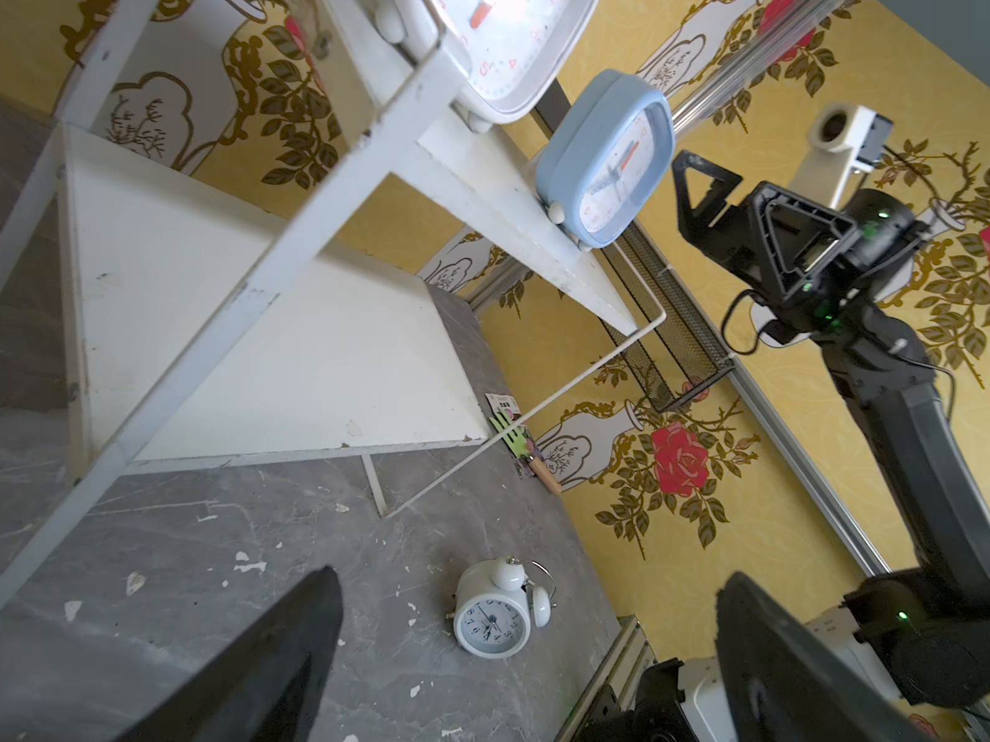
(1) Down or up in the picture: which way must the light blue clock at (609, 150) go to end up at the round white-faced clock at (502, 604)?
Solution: down
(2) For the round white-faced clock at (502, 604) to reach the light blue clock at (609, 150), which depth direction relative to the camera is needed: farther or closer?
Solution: closer
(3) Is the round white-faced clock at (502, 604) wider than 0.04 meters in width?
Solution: yes
